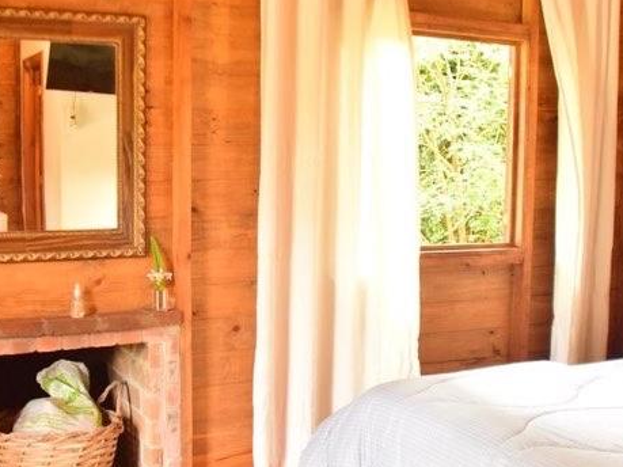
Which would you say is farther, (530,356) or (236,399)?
(530,356)

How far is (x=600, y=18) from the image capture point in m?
4.16

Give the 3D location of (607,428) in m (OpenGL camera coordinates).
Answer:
(0.87, -0.57, -2.72)

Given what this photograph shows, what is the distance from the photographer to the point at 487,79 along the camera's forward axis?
419cm

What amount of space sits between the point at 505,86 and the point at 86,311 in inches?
86.5

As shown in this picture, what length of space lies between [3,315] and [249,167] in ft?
3.58

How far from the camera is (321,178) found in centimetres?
351

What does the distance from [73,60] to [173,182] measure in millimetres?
578

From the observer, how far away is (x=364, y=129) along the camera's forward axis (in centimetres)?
361

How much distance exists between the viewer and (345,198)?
356 centimetres

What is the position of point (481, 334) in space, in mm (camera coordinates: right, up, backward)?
(778, -466, -4206)

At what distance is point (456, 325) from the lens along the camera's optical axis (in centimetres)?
413

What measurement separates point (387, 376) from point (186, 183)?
114cm

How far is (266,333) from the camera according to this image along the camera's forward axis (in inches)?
136

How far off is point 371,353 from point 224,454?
72 centimetres

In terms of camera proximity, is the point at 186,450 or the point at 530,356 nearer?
the point at 186,450

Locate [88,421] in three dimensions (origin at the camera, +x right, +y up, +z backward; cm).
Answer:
(-84, -71, -333)

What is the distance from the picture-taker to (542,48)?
420cm

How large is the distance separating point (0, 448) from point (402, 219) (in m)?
1.77

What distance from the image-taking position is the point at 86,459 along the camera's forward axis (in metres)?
3.24
